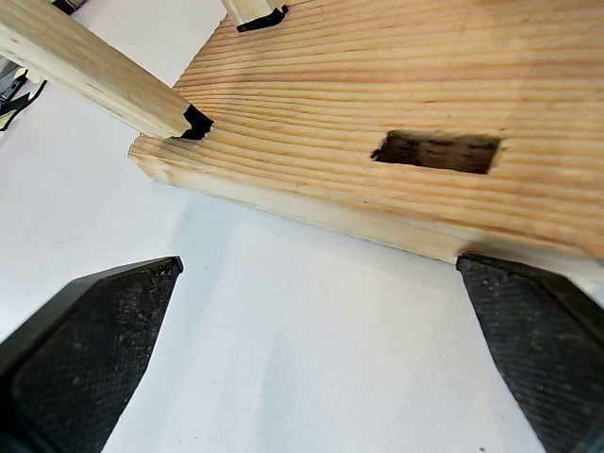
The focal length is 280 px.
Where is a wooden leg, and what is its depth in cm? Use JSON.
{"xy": [41, 38], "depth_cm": 10.6}
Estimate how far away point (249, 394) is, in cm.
11.4
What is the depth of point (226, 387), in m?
0.119
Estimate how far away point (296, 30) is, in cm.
16.4
